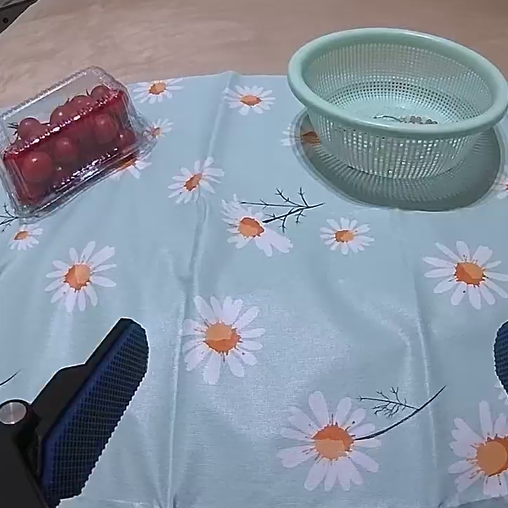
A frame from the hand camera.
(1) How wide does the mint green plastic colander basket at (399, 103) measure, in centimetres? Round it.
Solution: Approximately 18 cm.
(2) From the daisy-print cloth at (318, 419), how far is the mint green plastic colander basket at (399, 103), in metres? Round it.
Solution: Approximately 0.36 m.
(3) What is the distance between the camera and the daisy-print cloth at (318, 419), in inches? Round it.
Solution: Approximately 9 in.
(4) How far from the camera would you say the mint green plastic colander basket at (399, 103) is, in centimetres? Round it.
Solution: Approximately 49 cm.
